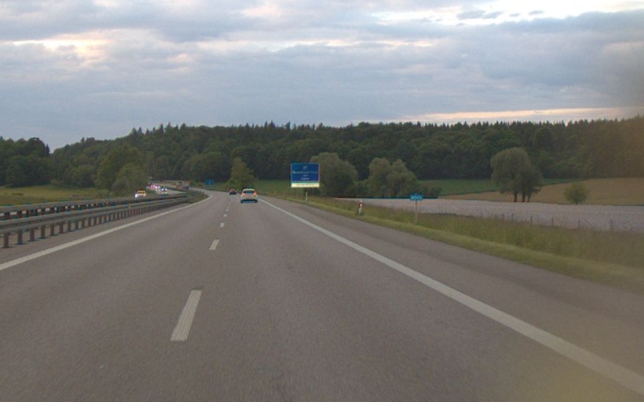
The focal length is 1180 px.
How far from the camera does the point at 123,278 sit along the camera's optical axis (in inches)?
818

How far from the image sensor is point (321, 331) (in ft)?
43.5

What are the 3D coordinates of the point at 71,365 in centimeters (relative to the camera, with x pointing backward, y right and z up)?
(-1052, -225, -140)

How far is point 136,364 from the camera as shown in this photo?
1063 cm

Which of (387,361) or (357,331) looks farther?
(357,331)

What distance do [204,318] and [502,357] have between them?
4517 mm

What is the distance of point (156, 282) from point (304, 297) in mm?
3450

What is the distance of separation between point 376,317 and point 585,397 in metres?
5.83

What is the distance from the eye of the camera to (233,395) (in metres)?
9.03

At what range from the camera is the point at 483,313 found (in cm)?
1546

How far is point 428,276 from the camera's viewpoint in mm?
21846

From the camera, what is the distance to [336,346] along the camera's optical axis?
12.0 metres

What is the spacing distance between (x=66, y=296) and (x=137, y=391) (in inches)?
331

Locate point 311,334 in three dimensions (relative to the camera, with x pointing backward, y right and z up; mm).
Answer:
(-13022, -121, -1404)

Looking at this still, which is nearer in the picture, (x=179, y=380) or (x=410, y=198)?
(x=179, y=380)

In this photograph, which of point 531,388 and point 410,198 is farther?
point 410,198

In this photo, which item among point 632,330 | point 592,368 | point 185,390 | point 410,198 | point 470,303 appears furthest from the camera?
point 410,198

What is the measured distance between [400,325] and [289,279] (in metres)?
7.19

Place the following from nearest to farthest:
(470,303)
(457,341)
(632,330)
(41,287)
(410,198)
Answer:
(457,341)
(632,330)
(470,303)
(41,287)
(410,198)

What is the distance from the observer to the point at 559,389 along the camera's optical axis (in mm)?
9517

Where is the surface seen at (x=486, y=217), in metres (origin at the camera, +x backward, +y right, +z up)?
(-46.62, 6.46, -0.65)

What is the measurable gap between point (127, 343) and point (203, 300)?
4.86 m

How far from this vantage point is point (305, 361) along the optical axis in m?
11.0
